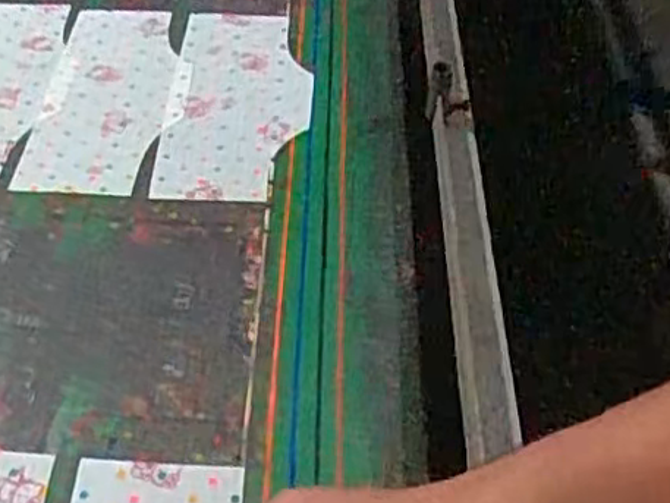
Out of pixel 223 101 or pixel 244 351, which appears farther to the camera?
pixel 223 101

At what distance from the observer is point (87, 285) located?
687 mm

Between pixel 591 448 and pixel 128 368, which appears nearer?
pixel 591 448

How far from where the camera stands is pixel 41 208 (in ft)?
2.43

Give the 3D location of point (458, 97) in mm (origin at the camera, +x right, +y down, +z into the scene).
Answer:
(118, -148, 849)

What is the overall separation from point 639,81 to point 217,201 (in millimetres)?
959

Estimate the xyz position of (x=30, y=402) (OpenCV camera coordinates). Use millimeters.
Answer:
(-211, 104, 613)

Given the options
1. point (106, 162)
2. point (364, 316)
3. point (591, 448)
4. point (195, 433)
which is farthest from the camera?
point (106, 162)

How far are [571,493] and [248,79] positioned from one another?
0.55 meters

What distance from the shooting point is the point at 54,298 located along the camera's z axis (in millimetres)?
678

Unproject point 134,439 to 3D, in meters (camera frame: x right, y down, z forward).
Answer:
(-0.135, 0.125, 0.599)

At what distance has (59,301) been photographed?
67.7 centimetres

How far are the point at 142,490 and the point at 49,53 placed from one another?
1.660 ft

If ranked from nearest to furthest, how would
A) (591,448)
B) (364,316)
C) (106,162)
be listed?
(591,448) → (364,316) → (106,162)

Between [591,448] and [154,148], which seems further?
[154,148]

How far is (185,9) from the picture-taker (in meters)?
0.96

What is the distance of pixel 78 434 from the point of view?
59.8 centimetres

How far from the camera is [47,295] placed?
679 millimetres

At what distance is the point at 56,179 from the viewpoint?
2.520 feet

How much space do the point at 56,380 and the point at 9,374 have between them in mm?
35

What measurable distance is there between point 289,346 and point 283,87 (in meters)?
0.32

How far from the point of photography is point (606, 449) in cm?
44.5

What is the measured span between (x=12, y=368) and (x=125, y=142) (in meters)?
0.25
